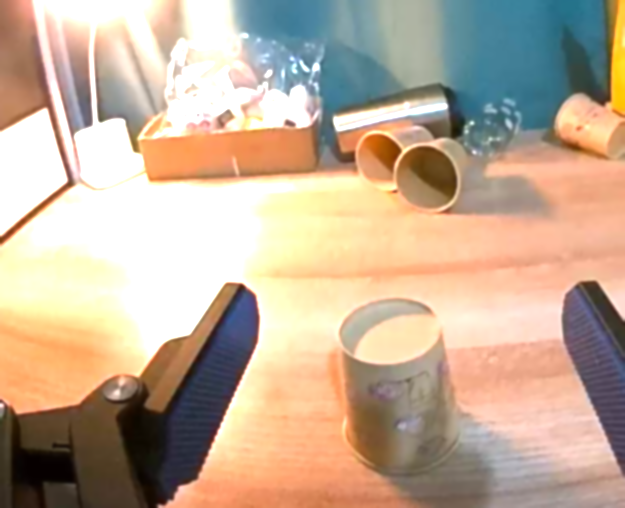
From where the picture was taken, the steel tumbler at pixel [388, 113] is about 622 mm away.
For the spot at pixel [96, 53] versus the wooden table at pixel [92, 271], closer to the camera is the wooden table at pixel [92, 271].
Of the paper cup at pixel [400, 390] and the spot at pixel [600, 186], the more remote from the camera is the spot at pixel [600, 186].
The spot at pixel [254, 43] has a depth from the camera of 663 mm.
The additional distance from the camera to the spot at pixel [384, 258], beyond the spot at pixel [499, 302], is 83 mm.
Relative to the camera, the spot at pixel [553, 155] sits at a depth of 574 mm.
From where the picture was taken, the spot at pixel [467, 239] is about 456 mm away.
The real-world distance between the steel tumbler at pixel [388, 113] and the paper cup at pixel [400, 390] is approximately 463 mm.
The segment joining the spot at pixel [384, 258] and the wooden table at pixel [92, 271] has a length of 307 mm.
